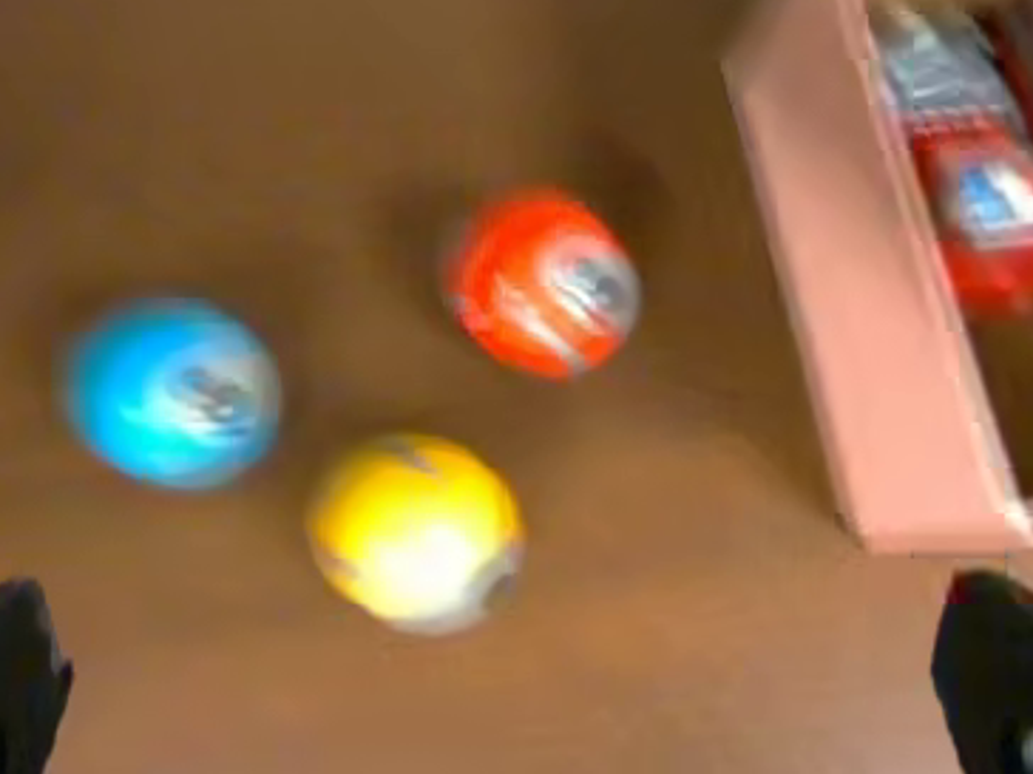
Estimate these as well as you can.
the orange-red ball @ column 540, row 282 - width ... 6.6 centimetres
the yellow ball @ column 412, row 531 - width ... 6.4 centimetres
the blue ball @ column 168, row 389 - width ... 6.6 centimetres
